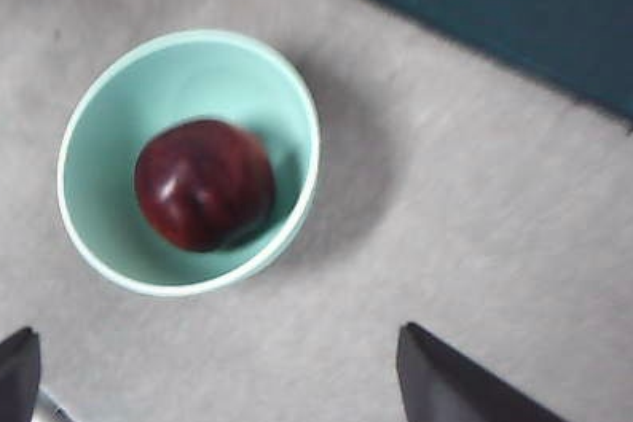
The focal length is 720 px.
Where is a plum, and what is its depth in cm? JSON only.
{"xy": [201, 174], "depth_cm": 30.0}
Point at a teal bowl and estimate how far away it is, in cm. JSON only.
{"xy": [198, 74], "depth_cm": 33.3}
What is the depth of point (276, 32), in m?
0.376
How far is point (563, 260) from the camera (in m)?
0.298
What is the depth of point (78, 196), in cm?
31.7
